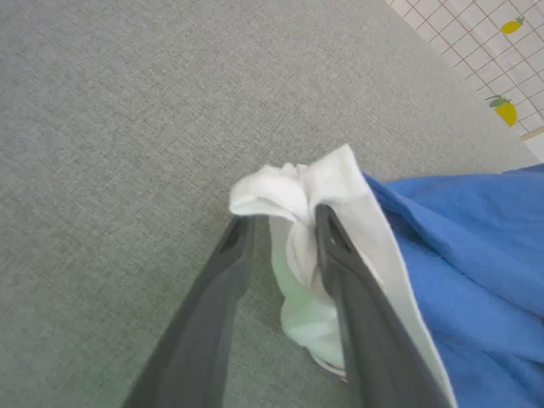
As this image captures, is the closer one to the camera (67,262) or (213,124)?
(67,262)

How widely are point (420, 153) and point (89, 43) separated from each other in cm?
21.7

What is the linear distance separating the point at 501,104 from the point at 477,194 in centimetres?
79.6

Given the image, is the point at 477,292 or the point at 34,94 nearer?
the point at 34,94

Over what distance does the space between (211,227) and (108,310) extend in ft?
0.16

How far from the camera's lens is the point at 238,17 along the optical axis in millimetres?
177

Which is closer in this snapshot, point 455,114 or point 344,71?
point 344,71

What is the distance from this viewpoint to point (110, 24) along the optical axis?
0.460 ft

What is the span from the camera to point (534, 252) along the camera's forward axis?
0.545 ft

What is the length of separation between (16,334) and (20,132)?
7.7 centimetres

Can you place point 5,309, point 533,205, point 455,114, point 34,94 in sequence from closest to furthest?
point 5,309
point 34,94
point 533,205
point 455,114

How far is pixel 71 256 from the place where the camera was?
4.07 inches

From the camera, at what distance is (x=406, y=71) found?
0.24m

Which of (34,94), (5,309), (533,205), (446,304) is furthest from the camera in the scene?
(533,205)

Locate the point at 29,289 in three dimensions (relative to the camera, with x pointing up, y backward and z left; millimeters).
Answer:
(-30, -96, 86)

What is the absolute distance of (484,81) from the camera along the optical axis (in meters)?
0.70

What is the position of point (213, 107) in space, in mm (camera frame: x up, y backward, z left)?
(52, -145, 31)

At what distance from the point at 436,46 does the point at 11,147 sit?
35.37 inches

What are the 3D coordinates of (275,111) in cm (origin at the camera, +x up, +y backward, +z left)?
(5.5, -16.0, -0.2)

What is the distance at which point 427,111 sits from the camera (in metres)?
0.23

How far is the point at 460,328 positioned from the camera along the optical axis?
140mm

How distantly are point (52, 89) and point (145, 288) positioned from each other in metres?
0.10

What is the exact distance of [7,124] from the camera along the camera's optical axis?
10.8 cm
